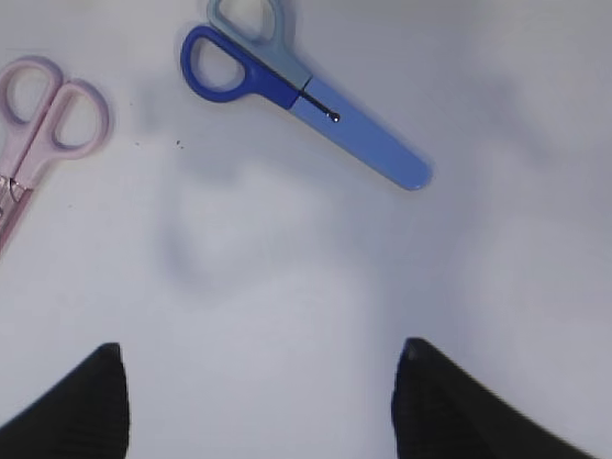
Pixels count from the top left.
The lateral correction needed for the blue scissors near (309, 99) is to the right.
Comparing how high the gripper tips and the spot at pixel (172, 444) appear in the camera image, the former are higher.
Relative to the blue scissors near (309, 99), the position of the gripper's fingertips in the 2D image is lower.
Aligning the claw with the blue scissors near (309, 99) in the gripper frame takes 0.025 meters to the right and 0.033 meters up.
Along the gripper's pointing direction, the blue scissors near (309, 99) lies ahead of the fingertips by 0.139 meters.
